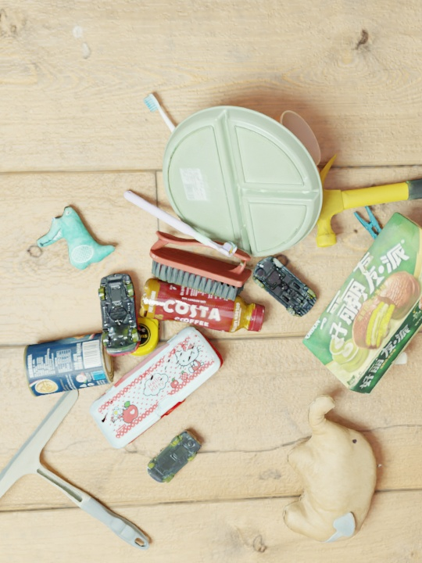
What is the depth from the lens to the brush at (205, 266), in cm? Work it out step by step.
Edges: (150, 253), (250, 277)
True size across the line of sight ≈ 14.5 cm
Apparent size = √((250 − 150)² + (277 − 253)²) = 103 px
Focal length ≈ 720 px
Distance from the camera = focal length × true size / apparent size = 720 × 14.5 / 103 = 101.4 cm
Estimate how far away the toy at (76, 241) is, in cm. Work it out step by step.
Edges: (54, 218), (99, 261)
True size across the line of sight ≈ 9.0 cm
Apparent size = √((99 − 54)² + (261 − 218)²) = 62 px
Distance from the camera = focal length × true size / apparent size = 720 × 9.0 / 62 = 104.5 cm
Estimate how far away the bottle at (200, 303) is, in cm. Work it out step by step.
Edges: (142, 295), (263, 323)
True size across the line of sight ≈ 17.8 cm
Apparent size = √((263 − 142)² + (323 − 295)²) = 124 px
Distance from the camera = focal length × true size / apparent size = 720 × 17.8 / 124 = 103.4 cm
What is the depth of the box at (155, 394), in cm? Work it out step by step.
Edges: (99, 430), (209, 342)
True size across the line of sight ≈ 20.3 cm
Apparent size = √((209 − 99)² + (430 − 342)²) = 141 px
Distance from the camera = focal length × true size / apparent size = 720 × 20.3 / 141 = 103.7 cm
